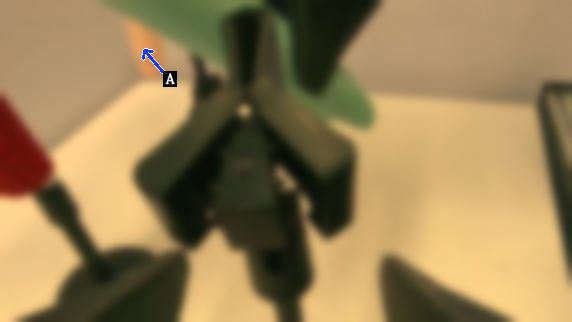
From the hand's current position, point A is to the left.
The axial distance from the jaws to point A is 31.0 centimetres.
